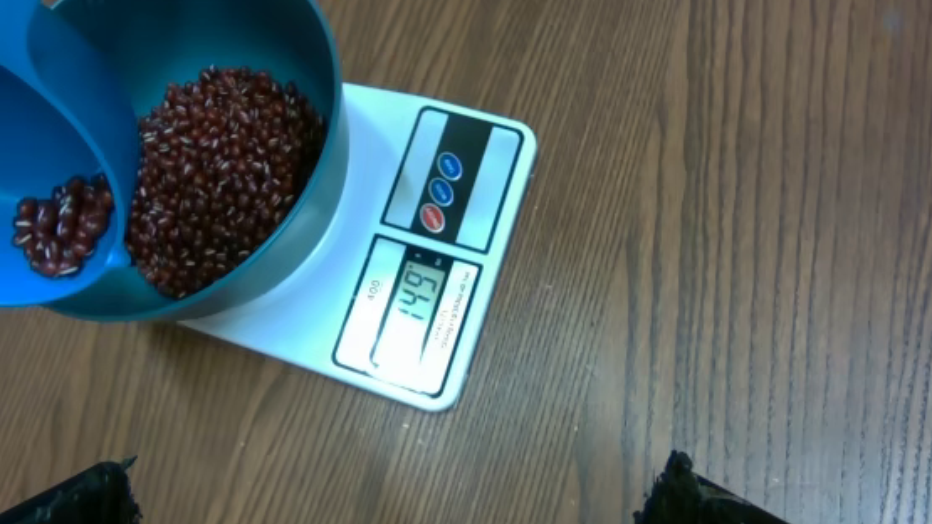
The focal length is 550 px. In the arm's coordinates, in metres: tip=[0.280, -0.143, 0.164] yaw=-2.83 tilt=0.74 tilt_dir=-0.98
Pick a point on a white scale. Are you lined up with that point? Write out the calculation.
White scale: pixel (371, 318)
Where the gripper would land if lowered straight down: (484, 461)
Gap right in the image ≈ -0.051 m
Gap up in the image ≈ 0.067 m
Image right, in the arm's axes = (cos(yaw), sin(yaw)) = (cos(-2.83), sin(-2.83)) = (-0.952, -0.307)
Image up, in the arm's axes = (-sin(yaw), cos(yaw)) = (0.307, -0.952)
Move = gap right * image right + gap up * image up = -0.051 * (-0.952, -0.307) + 0.067 * (0.307, -0.952) = (0.069, -0.048) m
New position = tip + move = (0.280, -0.143) + (0.069, -0.048) = (0.349, -0.191) m
Distance to move = sqrt(0.069^2 + (-0.048)^2) = 0.084 m
Lined up (within 0.02 m)? 0.084 >= 0.02, so no
